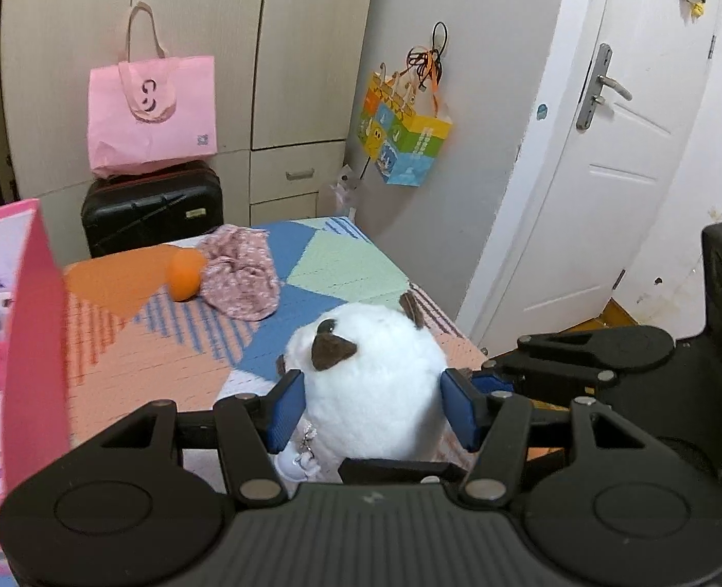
Q1. Using depth, how far is the black suitcase seen at <152, 218> from the floral cloth seen at <240, 276> (mm)? No need to be exact. Don't use digits.
A1. five hundred seventy-four millimetres

Q2. Using depth, how far is the pink bag seen at <152, 117> from the bed seen at <345, 275> (mm)? No need to be exact. Don't use digits.
A2. six hundred fifty-four millimetres

Q3. Using depth, how far is the orange ball seen at <186, 278> from the white door seen at <608, 176> (mm)? No need to be exact. Don't use digits.
A3. one thousand forty-two millimetres

Q4. Using depth, how far is the spot at <638, 290> from the spot at <577, 186> (mm)? No need to be exact. Don't use digits.
A4. eight hundred forty-three millimetres

